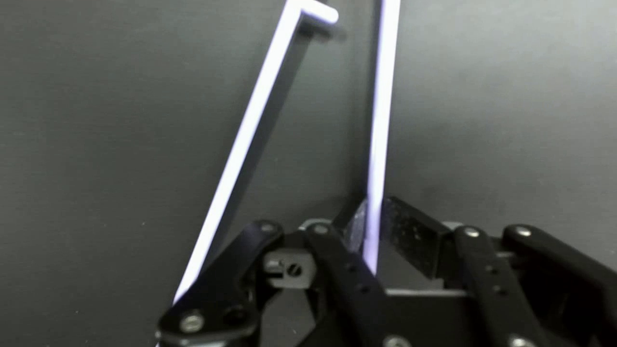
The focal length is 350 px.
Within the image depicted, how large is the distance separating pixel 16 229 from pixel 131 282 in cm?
7.5

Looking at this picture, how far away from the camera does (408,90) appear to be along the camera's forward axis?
0.161 meters

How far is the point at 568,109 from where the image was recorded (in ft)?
0.503

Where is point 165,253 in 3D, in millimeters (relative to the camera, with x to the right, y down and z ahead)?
(-80, 43, 196)

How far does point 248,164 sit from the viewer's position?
0.179 metres

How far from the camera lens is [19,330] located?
0.222 metres

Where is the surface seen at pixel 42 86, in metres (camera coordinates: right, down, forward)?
(-0.140, -0.046, 0.185)

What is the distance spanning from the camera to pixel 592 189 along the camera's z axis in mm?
159

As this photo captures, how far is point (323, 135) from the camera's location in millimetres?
170

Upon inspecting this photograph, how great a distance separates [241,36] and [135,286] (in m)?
0.151

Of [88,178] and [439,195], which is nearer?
[439,195]

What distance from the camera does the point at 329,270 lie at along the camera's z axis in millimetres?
101

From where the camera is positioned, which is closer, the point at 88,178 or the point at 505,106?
the point at 505,106

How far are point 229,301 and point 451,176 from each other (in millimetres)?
120

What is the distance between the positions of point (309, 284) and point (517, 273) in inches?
2.53

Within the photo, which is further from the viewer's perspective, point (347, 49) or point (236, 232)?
point (236, 232)

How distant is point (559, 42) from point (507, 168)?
0.056m

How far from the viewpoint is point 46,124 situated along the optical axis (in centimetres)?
18.9

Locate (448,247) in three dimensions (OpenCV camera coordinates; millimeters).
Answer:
(46, 24, 119)

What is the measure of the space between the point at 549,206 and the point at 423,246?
86mm

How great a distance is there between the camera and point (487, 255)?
104 millimetres
